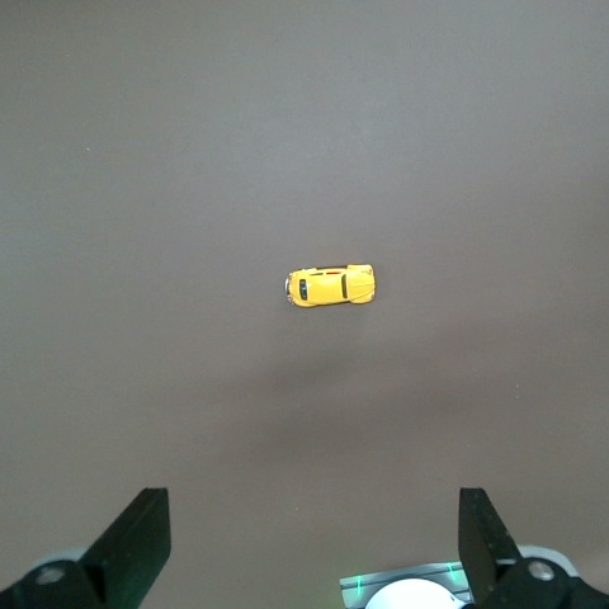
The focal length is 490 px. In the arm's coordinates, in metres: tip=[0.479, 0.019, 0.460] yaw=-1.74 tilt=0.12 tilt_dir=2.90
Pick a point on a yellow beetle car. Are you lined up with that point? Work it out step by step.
Yellow beetle car: at (319, 286)
Spot straight below the gripper: (340, 287)
Gap right in the image ≈ -0.026 m
Gap up in the image ≈ 0.002 m
Image right, in the arm's axes = (cos(yaw), sin(yaw)) = (cos(-1.74), sin(-1.74)) = (-0.168, -0.986)
Image up, in the arm's axes = (-sin(yaw), cos(yaw)) = (0.986, -0.168)
Move = gap right * image right + gap up * image up = -0.026 * (-0.168, -0.986) + 0.002 * (0.986, -0.168) = (0.006, 0.025) m
Target = tip + move = (0.479, 0.019) + (0.006, 0.025) = (0.485, 0.044) m
Length of the move = sqrt(0.006^2 + 0.025^2) = 0.026 m
Lined up (within 0.02 m)? 0.026 >= 0.02, so no
